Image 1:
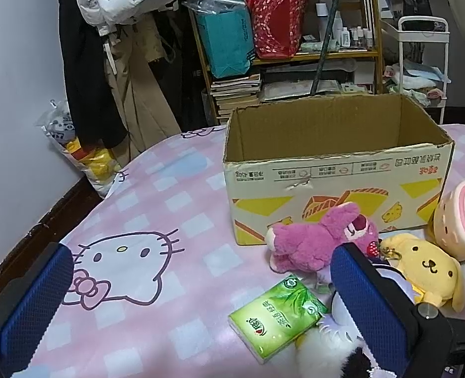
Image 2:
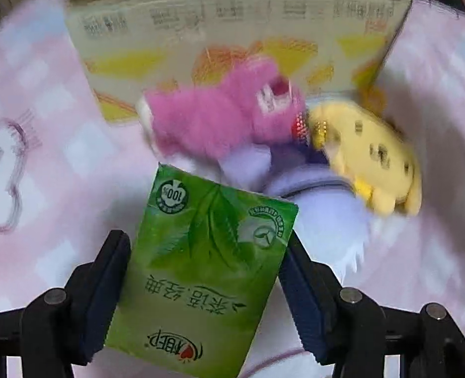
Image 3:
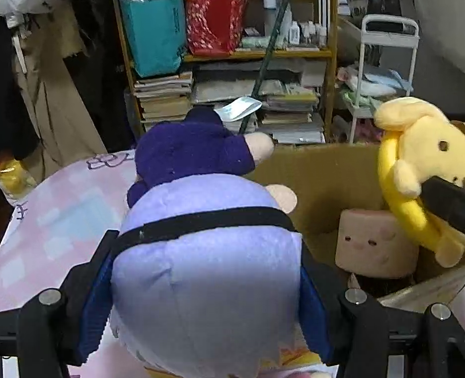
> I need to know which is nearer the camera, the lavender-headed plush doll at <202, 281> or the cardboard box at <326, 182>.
lavender-headed plush doll
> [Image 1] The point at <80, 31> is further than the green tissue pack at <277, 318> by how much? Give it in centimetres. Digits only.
61.3
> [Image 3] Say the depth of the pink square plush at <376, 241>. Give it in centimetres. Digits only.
22.7
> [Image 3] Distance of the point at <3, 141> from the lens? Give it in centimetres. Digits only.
75.1
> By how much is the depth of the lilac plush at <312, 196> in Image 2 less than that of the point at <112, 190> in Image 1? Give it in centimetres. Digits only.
44.2
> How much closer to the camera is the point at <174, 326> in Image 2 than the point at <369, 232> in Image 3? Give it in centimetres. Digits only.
13.7
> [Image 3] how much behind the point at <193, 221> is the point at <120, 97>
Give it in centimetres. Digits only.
92.2
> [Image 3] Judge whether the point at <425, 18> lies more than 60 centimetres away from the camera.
yes
